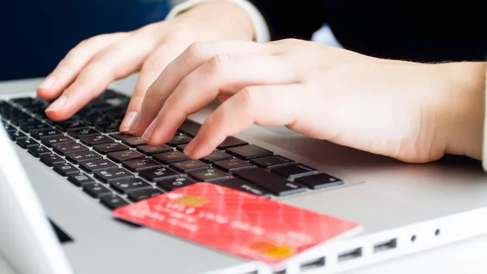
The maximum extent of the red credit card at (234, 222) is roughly 9.5 centimetres.
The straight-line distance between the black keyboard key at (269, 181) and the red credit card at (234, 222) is 4.7 centimetres.
